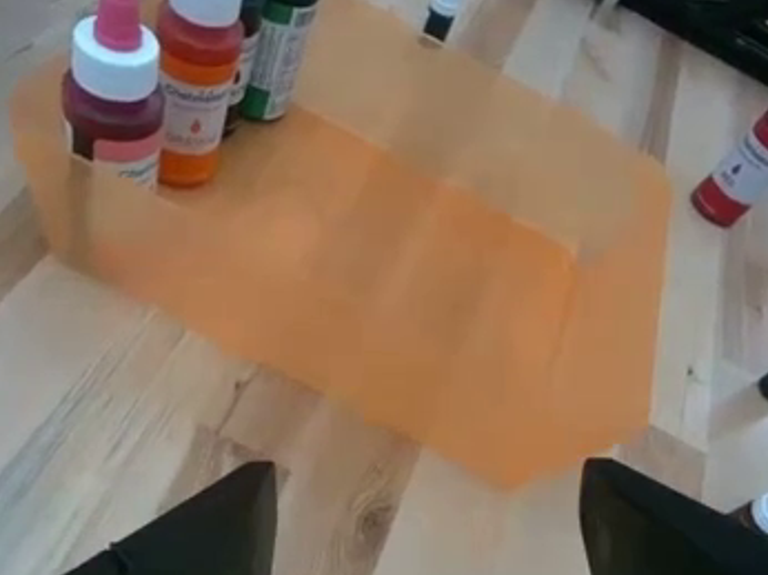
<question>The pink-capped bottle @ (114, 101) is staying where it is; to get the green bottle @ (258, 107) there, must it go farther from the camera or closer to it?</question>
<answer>Closer.</answer>
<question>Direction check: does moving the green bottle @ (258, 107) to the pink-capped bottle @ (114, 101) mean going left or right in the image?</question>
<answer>Left.</answer>
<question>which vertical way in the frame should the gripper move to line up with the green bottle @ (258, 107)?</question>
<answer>Up.</answer>
